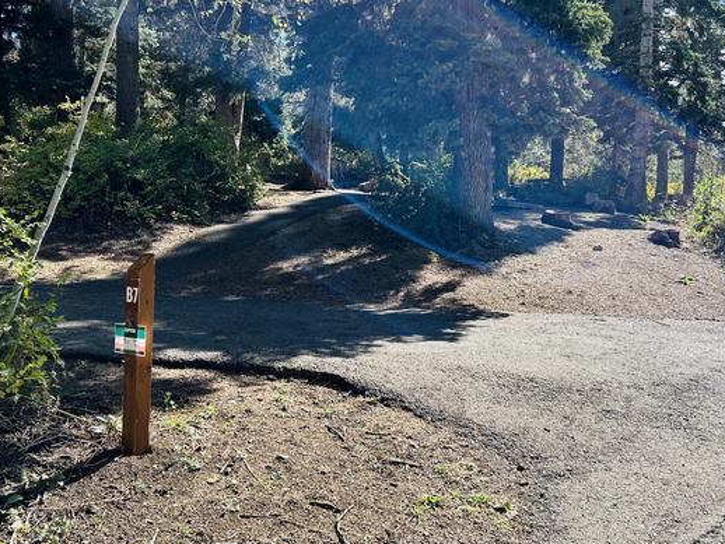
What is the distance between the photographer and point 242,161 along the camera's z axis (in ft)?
49.1

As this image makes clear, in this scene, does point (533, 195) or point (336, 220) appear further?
point (533, 195)

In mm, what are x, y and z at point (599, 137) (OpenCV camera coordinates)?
(9640, -5461, 27655)

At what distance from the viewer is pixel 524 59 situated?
37.2ft

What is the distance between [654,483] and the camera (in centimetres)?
414

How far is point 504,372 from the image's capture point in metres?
6.01

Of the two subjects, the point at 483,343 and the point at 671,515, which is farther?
the point at 483,343

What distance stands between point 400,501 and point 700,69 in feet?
70.4

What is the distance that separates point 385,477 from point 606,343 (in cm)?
441

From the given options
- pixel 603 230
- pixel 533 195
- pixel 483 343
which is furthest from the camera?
pixel 533 195

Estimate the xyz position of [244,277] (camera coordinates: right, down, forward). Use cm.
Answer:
(-170, 8, 993)

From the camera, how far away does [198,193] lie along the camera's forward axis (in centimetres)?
1357

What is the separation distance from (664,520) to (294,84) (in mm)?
11940

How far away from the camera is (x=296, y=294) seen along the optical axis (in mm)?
9372

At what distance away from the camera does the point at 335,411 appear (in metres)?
4.83

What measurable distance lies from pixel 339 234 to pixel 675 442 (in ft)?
26.9

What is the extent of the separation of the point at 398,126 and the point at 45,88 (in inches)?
341

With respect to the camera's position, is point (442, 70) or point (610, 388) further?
point (442, 70)

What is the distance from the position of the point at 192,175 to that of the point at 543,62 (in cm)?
704

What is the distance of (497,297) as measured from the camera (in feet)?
32.4

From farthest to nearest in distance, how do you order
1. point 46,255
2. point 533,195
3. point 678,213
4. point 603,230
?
point 533,195 > point 678,213 > point 603,230 > point 46,255

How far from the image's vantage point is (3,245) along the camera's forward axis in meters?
3.73

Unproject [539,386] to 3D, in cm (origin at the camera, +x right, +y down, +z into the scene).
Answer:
(147, 95, 571)
